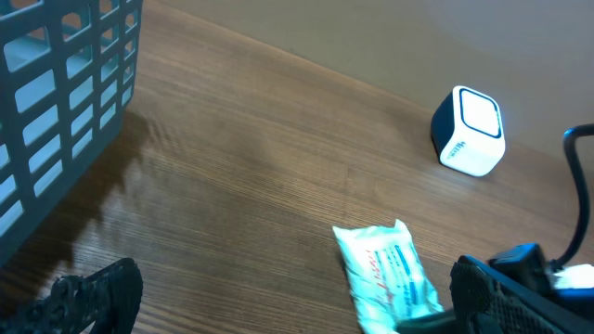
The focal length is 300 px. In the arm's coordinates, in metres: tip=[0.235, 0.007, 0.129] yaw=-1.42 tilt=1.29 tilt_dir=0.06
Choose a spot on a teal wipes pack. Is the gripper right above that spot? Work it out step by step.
Teal wipes pack: at (393, 291)
Going straight down, the gripper lands: below the picture
Gap right in the picture ≈ 0.124 m
Gap up in the picture ≈ 0.064 m
Picture right, in the arm's axes = (cos(yaw), sin(yaw)) = (cos(-1.42), sin(-1.42)) = (0.150, -0.989)
Picture up, in the arm's axes = (-sin(yaw), cos(yaw)) = (0.989, 0.150)
Move = gap right × picture right + gap up × picture up = 0.124 × (0.150, -0.989) + 0.064 × (0.989, 0.150) = (0.082, -0.113) m
Target = tip + move = (0.235, 0.007) + (0.082, -0.113) = (0.317, -0.106) m
Length of the move = √(0.082² + (-0.113)²) = 0.140 m
Lined up (within 0.02 m)? 0.140 ≥ 0.02, so no
